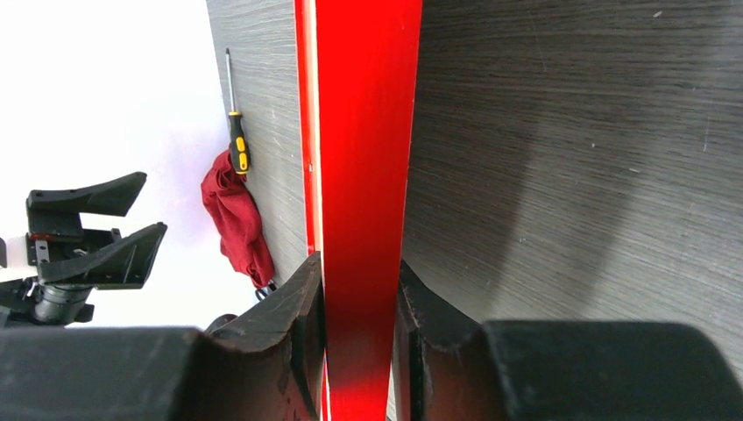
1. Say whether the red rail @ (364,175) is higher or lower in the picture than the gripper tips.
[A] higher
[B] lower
A
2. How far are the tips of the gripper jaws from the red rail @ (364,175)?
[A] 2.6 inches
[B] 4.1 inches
A
